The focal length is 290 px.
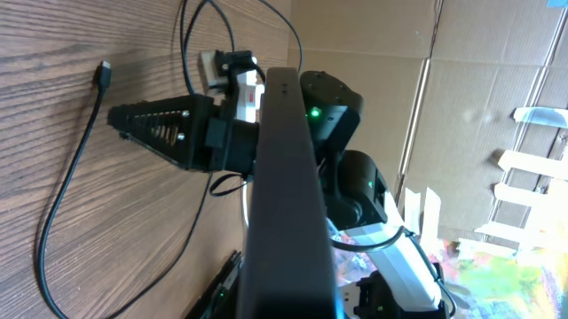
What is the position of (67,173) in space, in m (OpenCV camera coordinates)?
(-0.214, 0.013, 0.281)

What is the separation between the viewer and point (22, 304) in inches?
10.24

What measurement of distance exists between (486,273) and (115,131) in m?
1.228

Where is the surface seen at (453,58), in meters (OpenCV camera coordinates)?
(0.496, -0.302, 0.843)

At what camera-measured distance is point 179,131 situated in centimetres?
26.1

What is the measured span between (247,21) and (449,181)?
0.802m

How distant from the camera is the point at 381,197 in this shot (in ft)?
1.077

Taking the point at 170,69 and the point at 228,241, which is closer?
the point at 170,69

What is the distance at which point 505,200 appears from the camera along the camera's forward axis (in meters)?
0.930

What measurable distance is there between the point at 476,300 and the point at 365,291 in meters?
0.879

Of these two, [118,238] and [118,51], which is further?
[118,238]

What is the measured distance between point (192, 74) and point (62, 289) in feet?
1.074

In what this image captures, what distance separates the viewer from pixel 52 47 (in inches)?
9.91

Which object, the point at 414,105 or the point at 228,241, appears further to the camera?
the point at 414,105

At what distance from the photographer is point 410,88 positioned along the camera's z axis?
897mm

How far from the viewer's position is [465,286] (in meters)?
1.053

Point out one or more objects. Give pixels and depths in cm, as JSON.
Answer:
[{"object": "bench", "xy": [51, 192], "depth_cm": 26.9}]

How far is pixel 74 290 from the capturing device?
1.014 feet
